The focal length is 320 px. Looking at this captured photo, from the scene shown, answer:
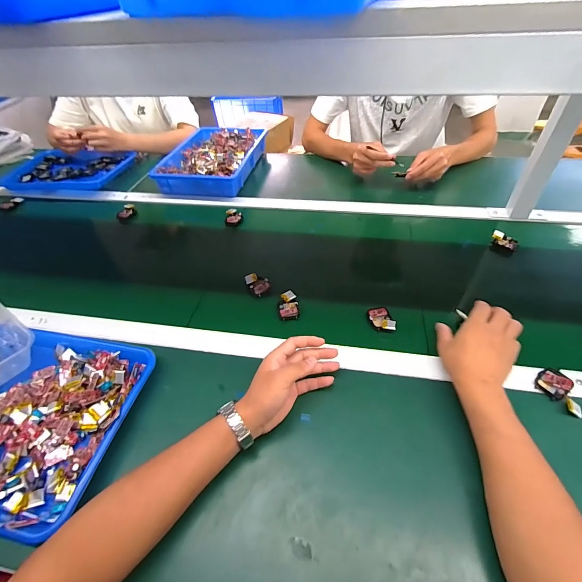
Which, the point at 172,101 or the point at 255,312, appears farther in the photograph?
the point at 172,101

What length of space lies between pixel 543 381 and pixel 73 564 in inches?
23.28

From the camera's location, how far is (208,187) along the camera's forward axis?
83.1 cm

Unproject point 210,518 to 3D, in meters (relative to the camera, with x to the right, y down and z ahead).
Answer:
(-0.093, 0.259, 0.369)

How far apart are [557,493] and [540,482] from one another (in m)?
0.01

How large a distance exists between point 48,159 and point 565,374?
136.4cm

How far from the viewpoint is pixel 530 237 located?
750 mm

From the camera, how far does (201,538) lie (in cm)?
35.7

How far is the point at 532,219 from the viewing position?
0.72 meters

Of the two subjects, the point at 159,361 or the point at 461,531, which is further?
the point at 159,361

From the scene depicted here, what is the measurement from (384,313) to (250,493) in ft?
1.11

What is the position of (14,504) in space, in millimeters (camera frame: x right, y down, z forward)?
(-328, 253, 383)

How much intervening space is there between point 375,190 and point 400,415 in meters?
0.66

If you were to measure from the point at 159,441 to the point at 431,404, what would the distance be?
38.3 centimetres

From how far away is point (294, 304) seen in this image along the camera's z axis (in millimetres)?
576

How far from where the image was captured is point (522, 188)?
2.248 ft

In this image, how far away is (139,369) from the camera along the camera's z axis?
47.3cm

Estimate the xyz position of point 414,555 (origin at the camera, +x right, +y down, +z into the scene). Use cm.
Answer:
(13.0, 27.8, 34.0)

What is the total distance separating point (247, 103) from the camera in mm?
2502

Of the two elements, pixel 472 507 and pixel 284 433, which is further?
pixel 284 433

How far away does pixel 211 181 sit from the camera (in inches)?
32.35

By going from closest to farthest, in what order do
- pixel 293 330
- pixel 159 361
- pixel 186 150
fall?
pixel 159 361
pixel 293 330
pixel 186 150

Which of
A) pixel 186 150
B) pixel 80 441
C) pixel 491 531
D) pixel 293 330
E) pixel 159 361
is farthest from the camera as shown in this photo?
pixel 186 150
